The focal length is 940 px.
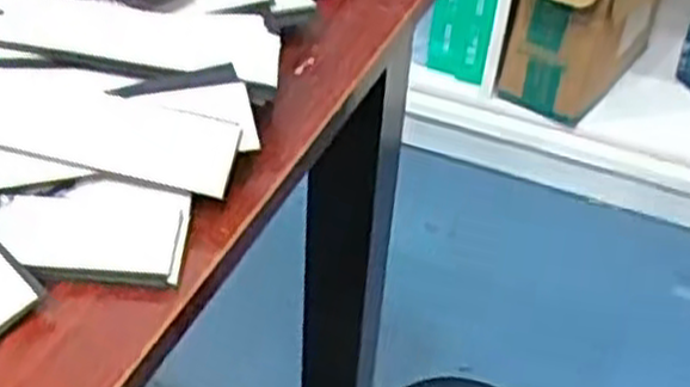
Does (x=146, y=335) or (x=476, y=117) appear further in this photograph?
(x=476, y=117)

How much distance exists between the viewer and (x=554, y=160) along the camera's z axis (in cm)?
183.1

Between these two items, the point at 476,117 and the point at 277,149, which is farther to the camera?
the point at 476,117

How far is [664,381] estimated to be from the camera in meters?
1.814

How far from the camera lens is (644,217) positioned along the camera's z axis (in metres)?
1.770

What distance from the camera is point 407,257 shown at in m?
1.813

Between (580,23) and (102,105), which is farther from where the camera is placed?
(580,23)

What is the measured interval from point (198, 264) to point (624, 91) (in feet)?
5.729

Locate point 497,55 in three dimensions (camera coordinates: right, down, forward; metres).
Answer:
(0.270, -0.244, 1.691)

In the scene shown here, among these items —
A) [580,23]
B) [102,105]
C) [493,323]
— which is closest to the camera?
[102,105]

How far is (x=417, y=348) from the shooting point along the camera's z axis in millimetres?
1791

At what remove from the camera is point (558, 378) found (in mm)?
1849

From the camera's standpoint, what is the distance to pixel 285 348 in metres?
1.179

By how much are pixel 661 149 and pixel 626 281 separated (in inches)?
12.28

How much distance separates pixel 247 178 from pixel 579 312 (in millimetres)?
1502

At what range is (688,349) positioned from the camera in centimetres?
178.2

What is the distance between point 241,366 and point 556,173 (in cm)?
86.4

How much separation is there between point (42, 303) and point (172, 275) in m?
0.046

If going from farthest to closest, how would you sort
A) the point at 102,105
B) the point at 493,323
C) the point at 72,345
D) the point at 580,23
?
the point at 493,323
the point at 580,23
the point at 102,105
the point at 72,345

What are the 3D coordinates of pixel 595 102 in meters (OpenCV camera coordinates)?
(0.490, -0.178, 1.867)

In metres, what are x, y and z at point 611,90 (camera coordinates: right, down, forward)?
(0.537, -0.207, 1.921)

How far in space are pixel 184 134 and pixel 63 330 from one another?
9.2 cm

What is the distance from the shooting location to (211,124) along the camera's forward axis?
14.56 inches
